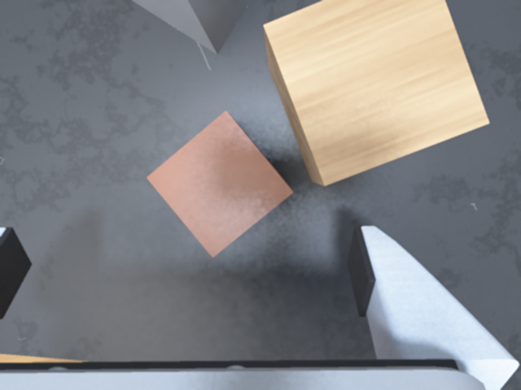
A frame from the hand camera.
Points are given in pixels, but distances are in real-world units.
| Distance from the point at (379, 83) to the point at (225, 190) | 66 mm |
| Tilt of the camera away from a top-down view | 4° |
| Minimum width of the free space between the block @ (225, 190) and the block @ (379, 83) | 10 mm |
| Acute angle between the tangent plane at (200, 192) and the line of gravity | 90° |
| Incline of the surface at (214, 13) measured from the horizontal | 90° |
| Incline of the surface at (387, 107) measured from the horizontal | 0° |
